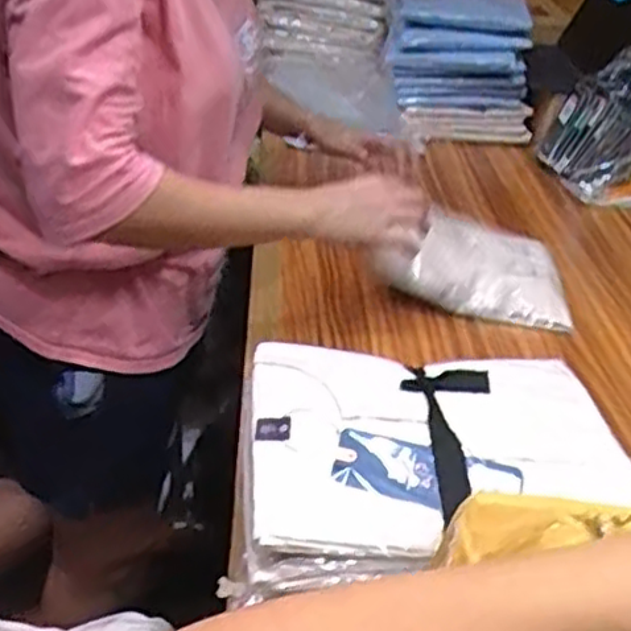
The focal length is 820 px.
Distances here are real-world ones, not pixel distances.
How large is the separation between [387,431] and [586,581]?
0.34m

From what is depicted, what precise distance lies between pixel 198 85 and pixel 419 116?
0.69 metres

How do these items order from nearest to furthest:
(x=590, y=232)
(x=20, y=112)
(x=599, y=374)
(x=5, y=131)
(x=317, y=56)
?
1. (x=20, y=112)
2. (x=5, y=131)
3. (x=599, y=374)
4. (x=590, y=232)
5. (x=317, y=56)

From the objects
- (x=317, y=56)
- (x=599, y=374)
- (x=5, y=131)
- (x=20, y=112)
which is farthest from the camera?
(x=317, y=56)

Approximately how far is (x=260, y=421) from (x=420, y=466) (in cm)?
11.1

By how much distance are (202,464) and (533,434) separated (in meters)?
1.33

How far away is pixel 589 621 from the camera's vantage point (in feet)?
0.67

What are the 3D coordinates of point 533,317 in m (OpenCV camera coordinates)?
(0.247, 0.002, 0.935)

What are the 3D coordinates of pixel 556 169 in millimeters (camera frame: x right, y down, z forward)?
(379, -229, 1309)

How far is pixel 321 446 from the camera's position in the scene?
53.3 centimetres

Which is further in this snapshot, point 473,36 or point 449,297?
point 473,36

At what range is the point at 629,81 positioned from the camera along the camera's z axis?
4.090ft

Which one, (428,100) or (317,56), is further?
(317,56)

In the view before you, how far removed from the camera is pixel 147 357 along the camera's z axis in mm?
904

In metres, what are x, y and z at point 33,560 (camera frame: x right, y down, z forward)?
(-0.507, 0.441, 1.455)

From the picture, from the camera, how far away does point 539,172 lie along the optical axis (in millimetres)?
1347

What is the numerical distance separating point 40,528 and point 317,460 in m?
1.03

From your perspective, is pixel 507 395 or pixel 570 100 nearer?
pixel 507 395

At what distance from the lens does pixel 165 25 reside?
782 millimetres

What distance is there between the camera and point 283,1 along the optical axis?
1590mm

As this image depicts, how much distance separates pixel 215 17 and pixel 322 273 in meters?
0.31

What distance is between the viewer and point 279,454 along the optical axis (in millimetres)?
531

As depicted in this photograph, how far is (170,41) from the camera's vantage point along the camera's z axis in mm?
786
